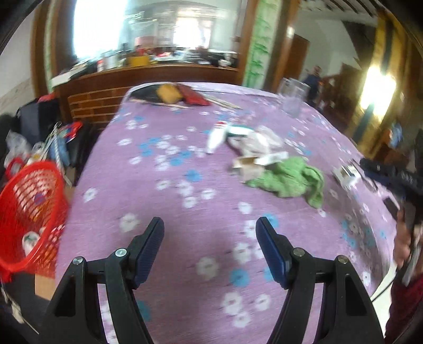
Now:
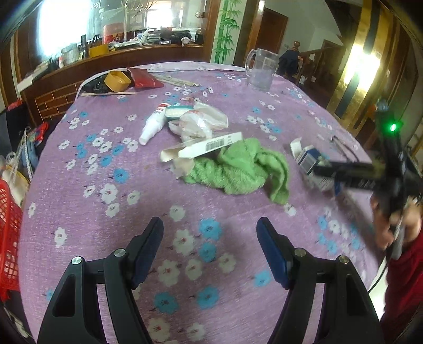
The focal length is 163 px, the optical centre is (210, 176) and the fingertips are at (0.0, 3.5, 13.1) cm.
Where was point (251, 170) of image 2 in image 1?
[300, 179]
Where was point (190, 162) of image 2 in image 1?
[259, 169]
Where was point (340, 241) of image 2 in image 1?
[358, 239]
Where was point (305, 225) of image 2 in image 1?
[333, 225]
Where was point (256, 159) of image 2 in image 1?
[302, 172]
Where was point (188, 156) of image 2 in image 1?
[264, 163]
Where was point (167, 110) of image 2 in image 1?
[230, 127]
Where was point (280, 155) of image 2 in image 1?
[317, 170]
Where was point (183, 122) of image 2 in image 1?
[250, 139]
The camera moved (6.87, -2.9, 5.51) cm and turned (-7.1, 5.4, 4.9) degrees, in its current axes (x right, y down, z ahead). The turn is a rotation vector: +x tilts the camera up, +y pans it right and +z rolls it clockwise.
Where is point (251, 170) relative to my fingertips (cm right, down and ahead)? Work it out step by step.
In image 1: (300, 179)
Lens distortion: too large to triangulate
Depth: about 17.4 cm
Right of the camera = (x - centre x) * depth / focal length = (251 - 210) * 17.4 / 163 = 4.4 cm
Down from the camera = (y - centre y) * depth / focal length = (170 - 176) * 17.4 / 163 = -0.6 cm
From the fingertips = (right, down, depth) - fingertips = (4.4, -0.6, 17.4) - (0.0, 3.5, 13.1) = (4.4, -4.1, 4.3) cm
Between the fingers? no
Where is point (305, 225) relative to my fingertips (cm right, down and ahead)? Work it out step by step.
In image 1: (333, 225)
Lens distortion: too large to triangulate
Depth: about 18.7 cm
Right of the camera: about 13.0 cm
Down from the camera: about 6.6 cm
From the fingertips = (right, down, depth) - fingertips = (13.0, 6.6, 18.7) - (0.0, 3.5, 13.1) = (13.0, 3.1, 5.6) cm
Between the fingers? no
